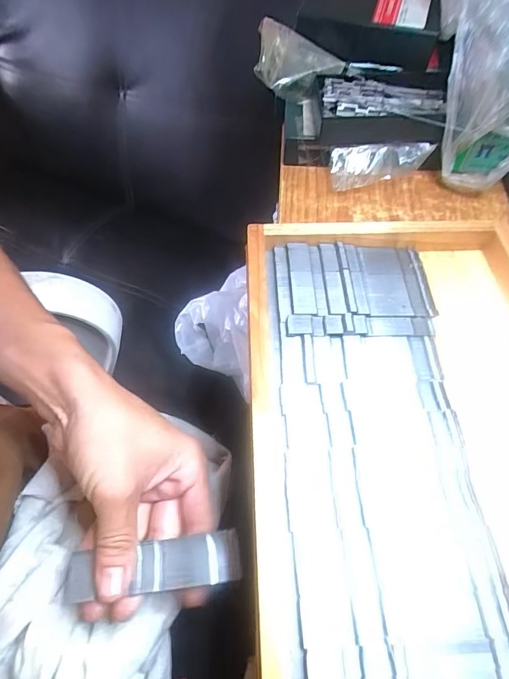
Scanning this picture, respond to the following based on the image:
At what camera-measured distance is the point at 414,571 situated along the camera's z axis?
196mm

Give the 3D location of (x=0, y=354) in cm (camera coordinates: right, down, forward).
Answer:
(-18.1, 1.1, 28.6)

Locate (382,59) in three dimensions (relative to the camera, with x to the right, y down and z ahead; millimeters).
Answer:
(115, -252, 361)

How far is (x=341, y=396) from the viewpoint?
243 mm

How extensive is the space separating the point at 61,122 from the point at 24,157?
0.651ft

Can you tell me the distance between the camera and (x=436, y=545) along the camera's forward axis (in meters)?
0.203

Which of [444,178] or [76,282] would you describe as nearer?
[444,178]

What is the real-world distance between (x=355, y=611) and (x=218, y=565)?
0.093 m

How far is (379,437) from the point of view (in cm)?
23.1

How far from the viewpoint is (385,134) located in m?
0.347

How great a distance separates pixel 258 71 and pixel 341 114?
0.268 ft

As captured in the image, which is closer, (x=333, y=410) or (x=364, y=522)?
(x=364, y=522)

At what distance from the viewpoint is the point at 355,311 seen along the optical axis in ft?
0.898

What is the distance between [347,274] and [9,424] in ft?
1.082

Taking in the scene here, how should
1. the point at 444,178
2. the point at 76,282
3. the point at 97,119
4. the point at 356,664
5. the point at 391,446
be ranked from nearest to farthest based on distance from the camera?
the point at 356,664, the point at 391,446, the point at 444,178, the point at 76,282, the point at 97,119

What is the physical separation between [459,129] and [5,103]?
3.479 feet

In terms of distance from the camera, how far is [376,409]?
240 mm

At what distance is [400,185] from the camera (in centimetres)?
36.7

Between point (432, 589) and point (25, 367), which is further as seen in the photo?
point (25, 367)

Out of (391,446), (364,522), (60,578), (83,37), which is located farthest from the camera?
(83,37)

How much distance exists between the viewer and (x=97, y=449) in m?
0.240

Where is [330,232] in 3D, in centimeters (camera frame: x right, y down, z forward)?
(5.8, -8.1, 30.3)

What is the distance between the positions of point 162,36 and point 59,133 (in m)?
0.343
